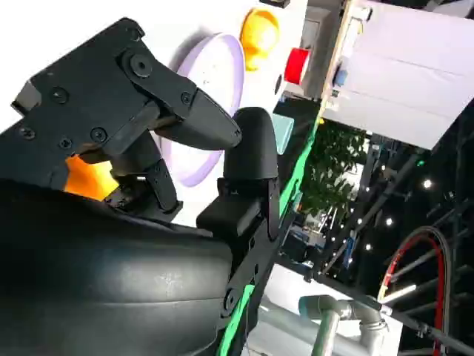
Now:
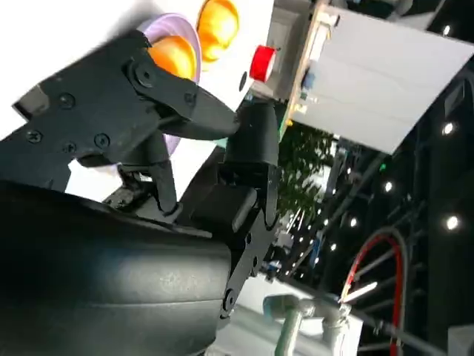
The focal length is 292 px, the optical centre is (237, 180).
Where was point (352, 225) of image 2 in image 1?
[387, 224]
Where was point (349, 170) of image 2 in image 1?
[383, 167]
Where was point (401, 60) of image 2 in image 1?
[441, 50]
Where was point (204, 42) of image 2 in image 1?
[246, 54]
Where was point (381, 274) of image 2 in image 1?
[420, 275]
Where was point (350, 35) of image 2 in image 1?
[384, 29]
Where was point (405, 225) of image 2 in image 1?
[447, 225]
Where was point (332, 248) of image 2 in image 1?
[366, 247]
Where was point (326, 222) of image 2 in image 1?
[359, 220]
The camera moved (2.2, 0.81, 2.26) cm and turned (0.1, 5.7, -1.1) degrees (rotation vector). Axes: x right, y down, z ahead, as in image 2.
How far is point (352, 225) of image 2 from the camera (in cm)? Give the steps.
Same point in image 1: (387, 224)
Lens distortion: small
Corrected for the turn = (387, 224) rotated by (-0.1, -5.7, 1.1) degrees = (351, 225)
Disparity in x = 351 - 352 = -1 px, too small to triangulate
Estimated depth ≈ 519.6 cm
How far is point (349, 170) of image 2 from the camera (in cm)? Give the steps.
Same point in image 1: (383, 167)
Lens distortion: small
Corrected for the turn = (383, 167) rotated by (-0.1, -5.7, 1.1) degrees = (348, 170)
Disparity in x = 348 - 349 = -1 px, too small to triangulate
Estimated depth ≈ 504.5 cm
